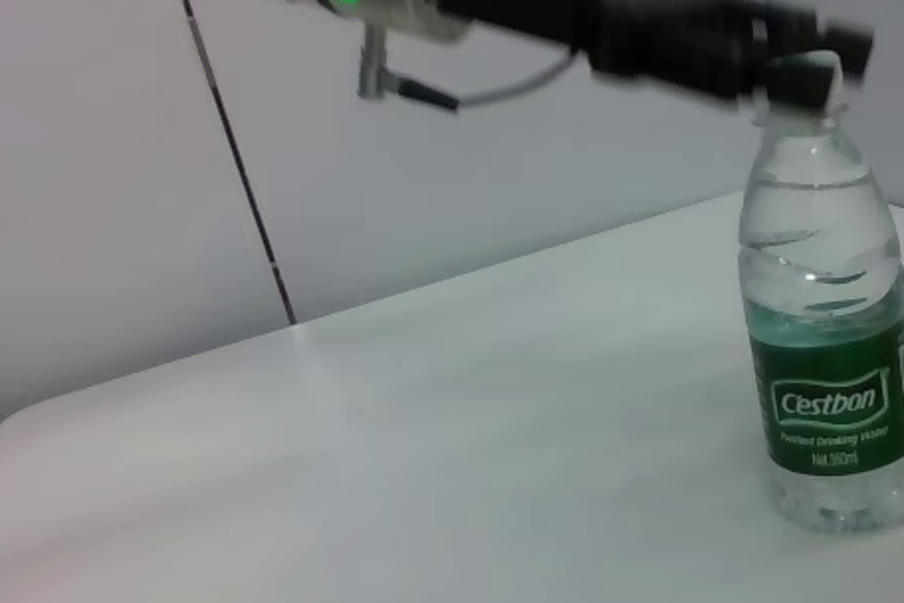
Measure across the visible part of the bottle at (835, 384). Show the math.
Physical size: about 15.7 cm
Endpoints: (799, 116), (856, 533)
Apparent size = sqrt((856 - 799)^2 + (533 - 116)^2) = 421 px
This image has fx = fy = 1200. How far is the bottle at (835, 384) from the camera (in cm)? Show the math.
Depth = focal length * physical size / apparent size = 1200 * 15.7 / 421 = 44.8 cm
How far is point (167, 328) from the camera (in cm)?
82.0
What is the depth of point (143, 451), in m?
0.676
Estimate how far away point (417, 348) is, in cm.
74.8
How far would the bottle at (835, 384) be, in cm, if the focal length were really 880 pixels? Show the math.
Depth = focal length * physical size / apparent size = 880 * 15.7 / 421 = 32.8 cm
